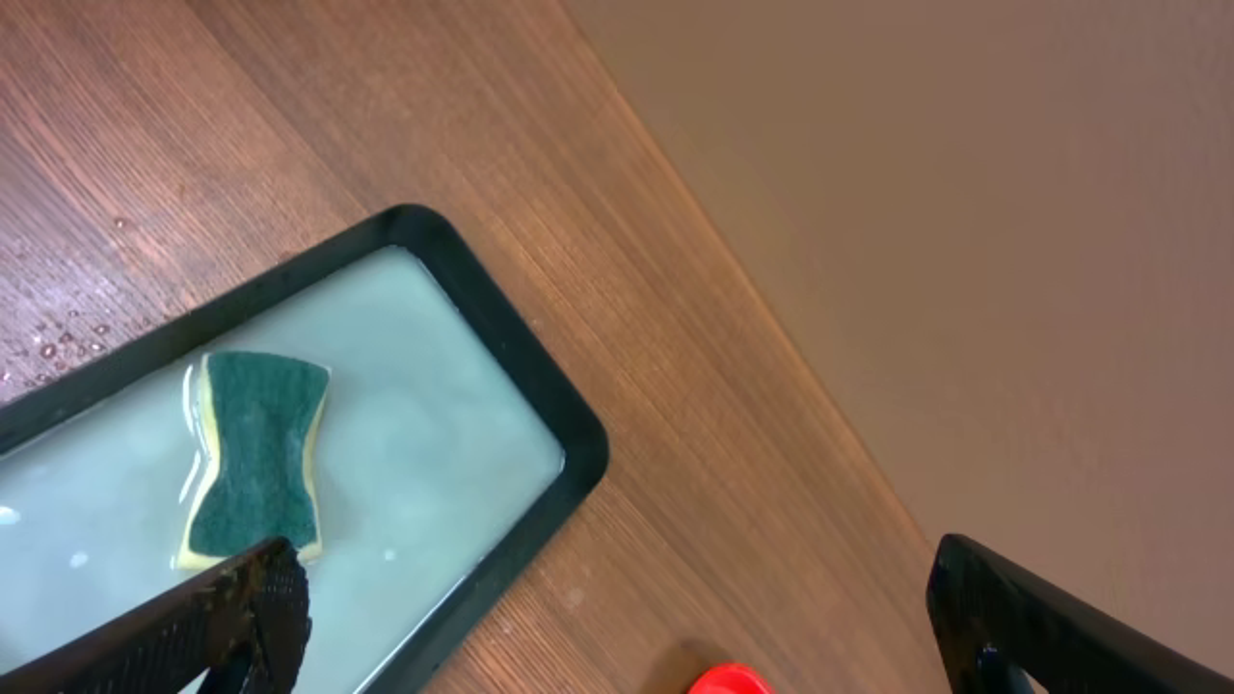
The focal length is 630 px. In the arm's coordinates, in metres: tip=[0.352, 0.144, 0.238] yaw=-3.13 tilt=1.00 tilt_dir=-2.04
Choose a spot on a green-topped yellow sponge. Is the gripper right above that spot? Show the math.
Green-topped yellow sponge: at (259, 388)
Going straight down, the gripper lands at: (292, 588)
Error right in the picture: about -0.034 m
Error up in the picture: about 0.081 m
Picture right, in the arm's axes = (cos(yaw), sin(yaw)) = (cos(-3.13), sin(-3.13)) = (-1.000, -0.012)
Picture up, in the arm's axes = (-sin(yaw), cos(yaw)) = (0.012, -1.000)
Move = error right * picture right + error up * picture up = -0.034 * (-1.000, -0.012) + 0.081 * (0.012, -1.000) = (0.035, -0.081) m
New position = tip + move = (0.352, 0.144) + (0.035, -0.081) = (0.387, 0.063) m
Length of the move = sqrt(0.035^2 + (-0.081)^2) = 0.088 m
Lined up (within 0.02 m)? 0.088 >= 0.02, so no
